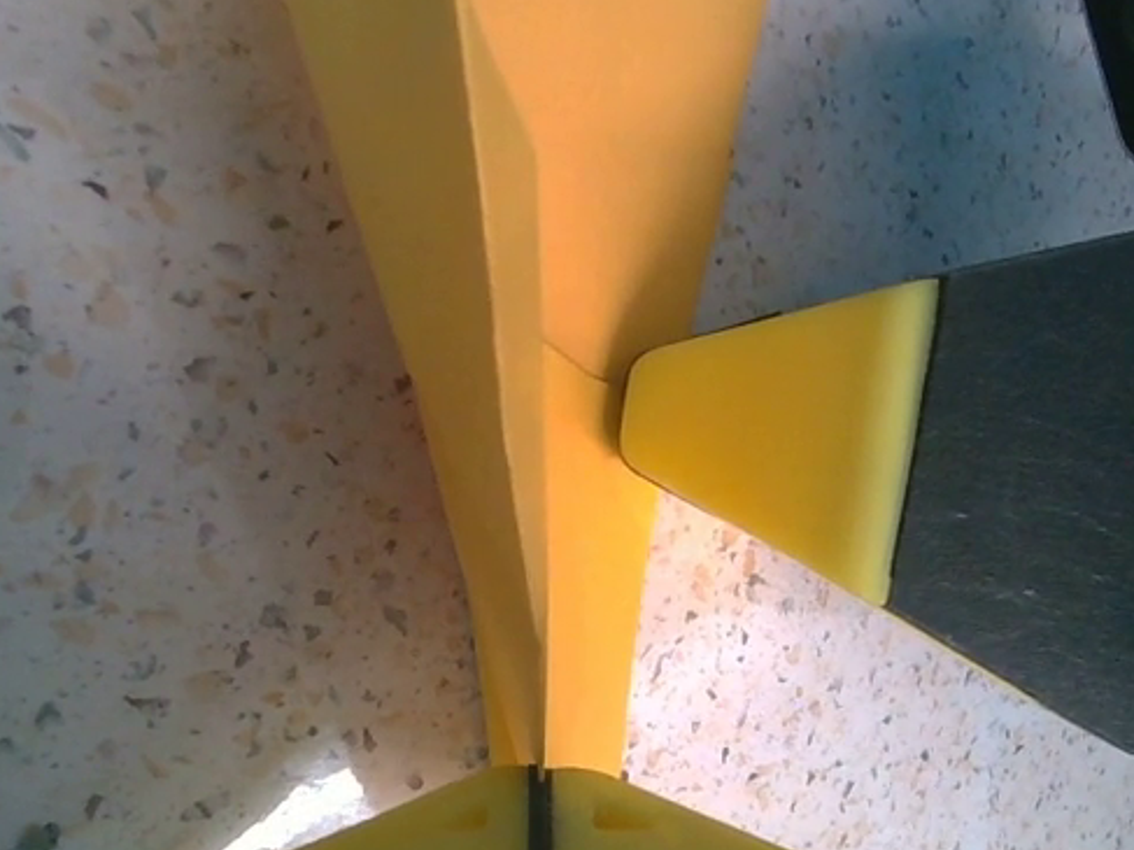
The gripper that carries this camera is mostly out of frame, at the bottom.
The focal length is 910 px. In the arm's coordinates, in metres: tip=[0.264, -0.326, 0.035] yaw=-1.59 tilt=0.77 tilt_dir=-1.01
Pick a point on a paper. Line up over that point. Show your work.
Paper: at (599, 112)
Where the gripper would land: (421, 748)
Gap right in the image: about 0.024 m
Gap up in the image: about 0.079 m
Image right, in the arm's axes = (cos(yaw), sin(yaw)) = (cos(-1.59), sin(-1.59)) = (-0.019, -1.000)
Image up, in the arm's axes = (-sin(yaw), cos(yaw)) = (1.000, -0.019)
Move = gap right * image right + gap up * image up = 0.024 * (-0.019, -1.000) + 0.079 * (1.000, -0.019) = (0.079, -0.026) m
Goal = tip + move = (0.264, -0.326) + (0.079, -0.026) = (0.343, -0.352) m
Length of the move = sqrt(0.079^2 + (-0.026)^2) = 0.083 m
Lined up before moving (within 0.02 m)? 0.083 >= 0.02, so no
